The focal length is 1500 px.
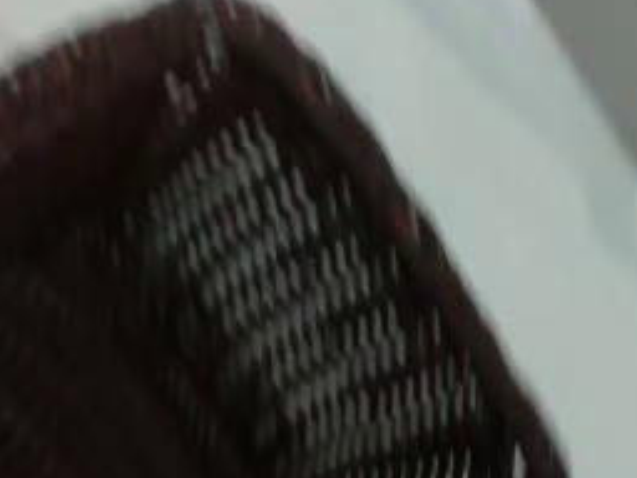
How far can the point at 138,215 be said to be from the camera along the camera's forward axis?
473 mm

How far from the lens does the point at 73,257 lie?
46.9 centimetres

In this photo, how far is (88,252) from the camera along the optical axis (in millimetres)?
472

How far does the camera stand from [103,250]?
1.557 ft

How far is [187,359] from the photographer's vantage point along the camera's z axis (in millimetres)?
483
